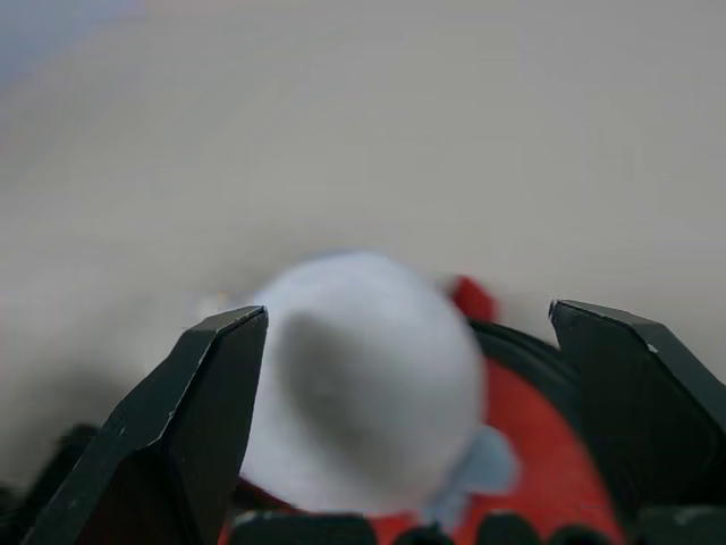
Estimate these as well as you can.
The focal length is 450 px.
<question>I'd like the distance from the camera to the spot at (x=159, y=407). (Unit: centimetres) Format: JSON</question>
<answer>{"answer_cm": 6.1}</answer>
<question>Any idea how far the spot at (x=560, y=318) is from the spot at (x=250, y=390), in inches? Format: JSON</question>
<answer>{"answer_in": 2.7}</answer>
